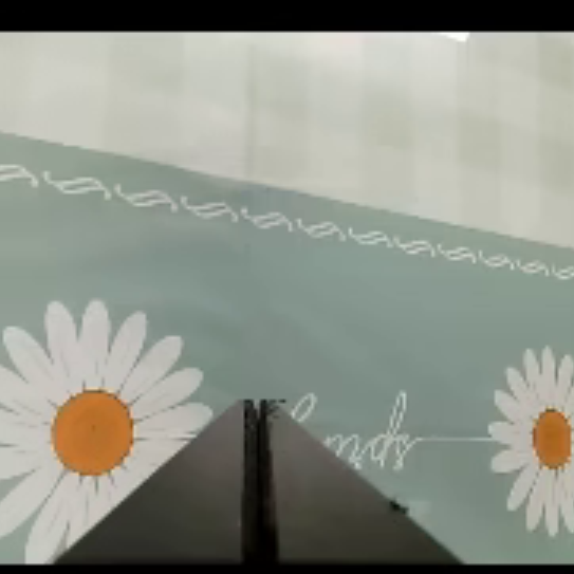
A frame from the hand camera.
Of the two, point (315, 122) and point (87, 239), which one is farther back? point (315, 122)
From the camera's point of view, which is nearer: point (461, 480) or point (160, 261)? point (160, 261)
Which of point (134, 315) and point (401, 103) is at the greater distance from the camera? point (401, 103)
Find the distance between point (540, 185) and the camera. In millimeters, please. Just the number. 538
